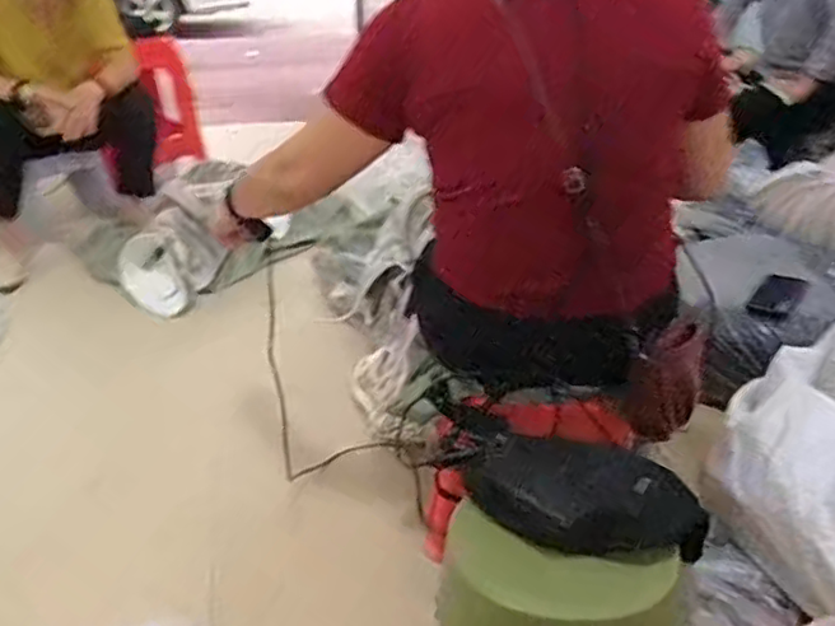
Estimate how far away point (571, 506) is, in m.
0.855
